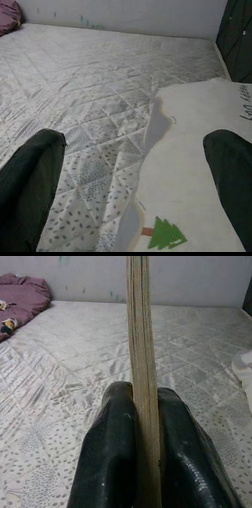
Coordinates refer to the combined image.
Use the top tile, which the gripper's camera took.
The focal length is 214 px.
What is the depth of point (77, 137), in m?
0.587
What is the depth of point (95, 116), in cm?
66.3
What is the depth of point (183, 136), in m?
0.378
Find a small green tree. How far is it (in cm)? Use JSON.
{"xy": [165, 233], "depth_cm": 27.1}
